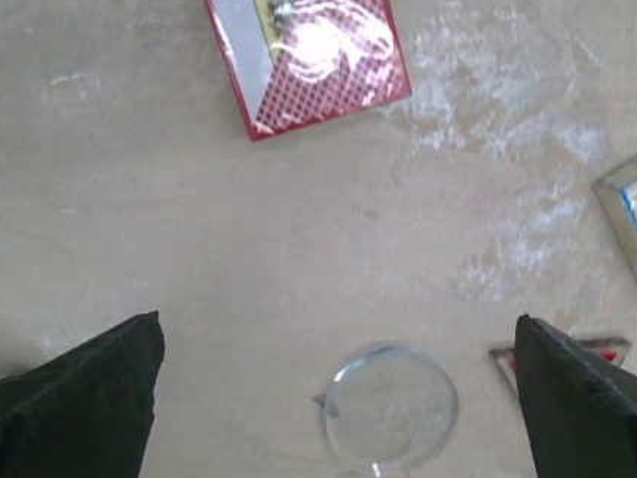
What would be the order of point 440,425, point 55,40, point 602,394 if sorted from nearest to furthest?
point 602,394, point 55,40, point 440,425

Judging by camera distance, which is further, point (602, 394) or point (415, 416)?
point (415, 416)

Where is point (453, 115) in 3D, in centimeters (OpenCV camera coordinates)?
(5.8, -5.3, 26.8)

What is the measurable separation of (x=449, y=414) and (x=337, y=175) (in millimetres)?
128

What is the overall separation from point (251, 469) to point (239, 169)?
141 millimetres

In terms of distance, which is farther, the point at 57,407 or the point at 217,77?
the point at 217,77

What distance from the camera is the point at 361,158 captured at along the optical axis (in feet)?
0.881

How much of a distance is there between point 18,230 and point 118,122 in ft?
0.192

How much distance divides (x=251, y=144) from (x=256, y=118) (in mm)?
25

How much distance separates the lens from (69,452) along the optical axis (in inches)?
4.11

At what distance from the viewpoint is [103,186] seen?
26.0 cm

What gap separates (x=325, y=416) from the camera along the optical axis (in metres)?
0.297

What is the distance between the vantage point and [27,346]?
10.79 inches

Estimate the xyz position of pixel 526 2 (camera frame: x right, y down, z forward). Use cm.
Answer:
(8.8, -10.0, 25.8)

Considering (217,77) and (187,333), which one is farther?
(187,333)

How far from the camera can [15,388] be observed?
0.337 ft

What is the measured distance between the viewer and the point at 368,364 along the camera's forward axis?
0.292 meters

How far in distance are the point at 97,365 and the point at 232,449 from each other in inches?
7.77

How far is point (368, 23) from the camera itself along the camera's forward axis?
233mm

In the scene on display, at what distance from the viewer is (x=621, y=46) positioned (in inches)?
10.54

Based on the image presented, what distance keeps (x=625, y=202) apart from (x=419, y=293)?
99 millimetres

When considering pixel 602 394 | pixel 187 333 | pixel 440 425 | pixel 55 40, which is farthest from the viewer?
pixel 440 425

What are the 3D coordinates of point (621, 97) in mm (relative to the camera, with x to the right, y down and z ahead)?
(136, -64, 274)
